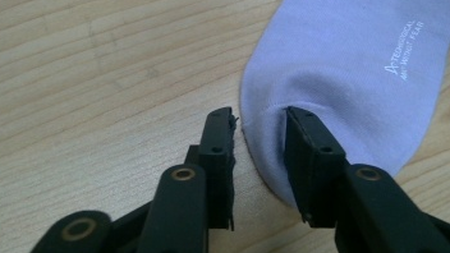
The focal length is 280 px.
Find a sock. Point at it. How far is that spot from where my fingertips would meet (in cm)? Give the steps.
Where the fingertips would meet: at (255, 133), depth ~ 11.4 cm
Sock: at (358, 45), depth ~ 13.0 cm
Ahead = object depth - fingertip depth = 13.0 - 11.4 = 1.6 cm
Right of the fingertips ~ 5.0 cm
Down from the fingertips ~ -4.0 cm
Straight-line distance = sqrt(ahead**2 + right**2 + down**2) = sqrt(1.6**2 + 5.0**2 + (-4.0)**2) = 6.6 cm
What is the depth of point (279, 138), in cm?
9.4
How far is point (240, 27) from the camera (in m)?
0.135
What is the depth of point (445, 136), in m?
0.121
